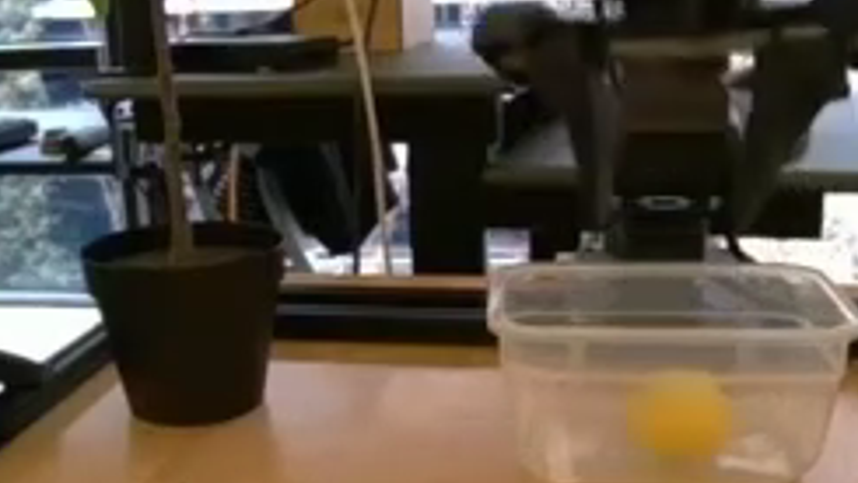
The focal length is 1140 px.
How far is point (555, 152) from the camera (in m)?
1.103
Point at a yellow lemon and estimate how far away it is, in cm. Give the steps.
Pixel: (677, 414)
Endpoints: (632, 416), (733, 416)
Size in pixels = 733 - 632 = 101 px
True size ≈ 4.7 cm
Distance from the camera = focal length · true size / size in pixels = 1140 · 4.7 / 101 = 53.0 cm
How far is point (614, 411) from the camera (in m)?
0.537
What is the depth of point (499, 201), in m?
1.071
